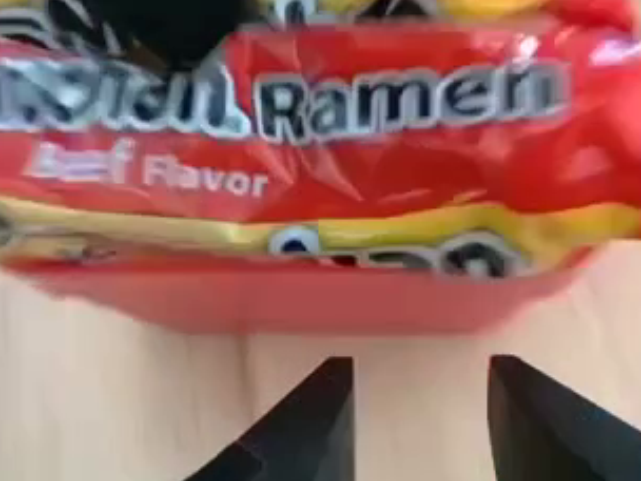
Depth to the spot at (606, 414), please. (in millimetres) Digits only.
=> 80
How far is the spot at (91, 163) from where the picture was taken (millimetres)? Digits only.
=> 98
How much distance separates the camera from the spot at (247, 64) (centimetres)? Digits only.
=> 9.9
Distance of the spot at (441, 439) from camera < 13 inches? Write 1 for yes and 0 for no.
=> 1
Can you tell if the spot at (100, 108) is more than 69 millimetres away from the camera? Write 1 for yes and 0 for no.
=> 1
